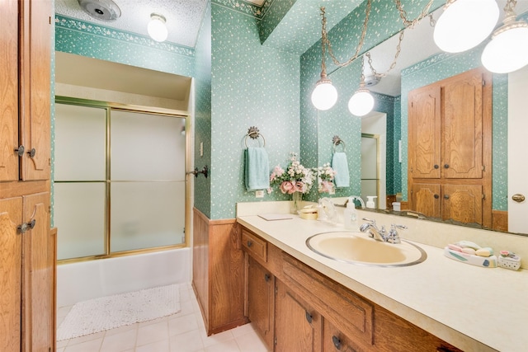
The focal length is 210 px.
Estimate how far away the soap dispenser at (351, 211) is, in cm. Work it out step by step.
Endpoints: (349, 197), (351, 229)
Actual size ≈ 20.4 cm
Apparent size = √((351 - 349)² + (229 - 197)²) = 32 px
Distance from the camera = focal length · actual size / apparent size = 210 · 20.4 / 32 = 133.9 cm
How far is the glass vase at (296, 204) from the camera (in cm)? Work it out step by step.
Endpoints: (298, 191), (294, 214)
Actual size ≈ 20.0 cm
Apparent size = √((298 - 294)² + (214 - 191)²) = 23 px
Distance from the camera = focal length · actual size / apparent size = 210 · 20.0 / 23 = 182.6 cm
